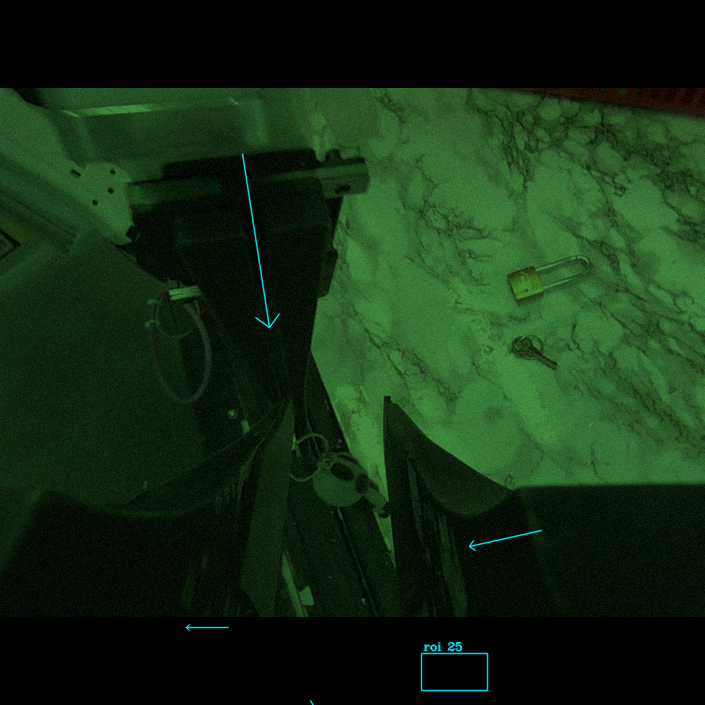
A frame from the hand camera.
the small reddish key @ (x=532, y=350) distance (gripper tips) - 0.302 metres
